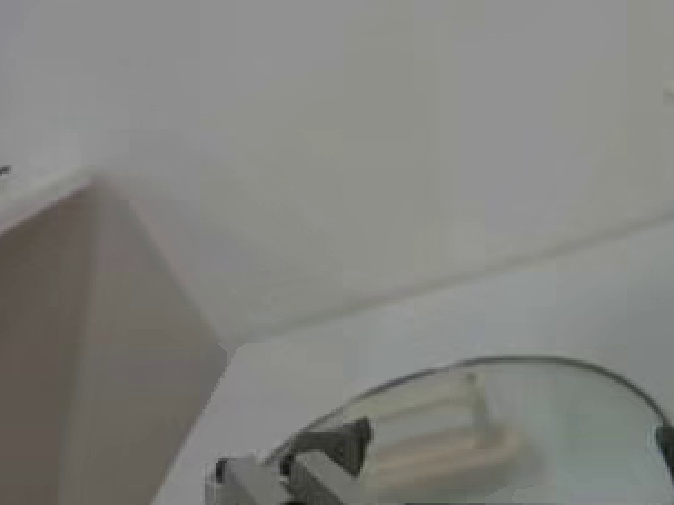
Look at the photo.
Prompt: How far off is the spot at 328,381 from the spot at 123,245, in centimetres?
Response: around 25.3 cm

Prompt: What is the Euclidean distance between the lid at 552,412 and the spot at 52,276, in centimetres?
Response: around 50.5 cm

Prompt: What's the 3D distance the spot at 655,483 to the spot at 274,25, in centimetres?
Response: around 47.3 cm

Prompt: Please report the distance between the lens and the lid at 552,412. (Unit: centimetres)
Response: around 44.0 cm

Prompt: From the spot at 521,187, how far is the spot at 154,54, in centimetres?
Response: around 33.7 cm

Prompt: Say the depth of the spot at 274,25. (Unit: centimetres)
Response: around 64.0 cm

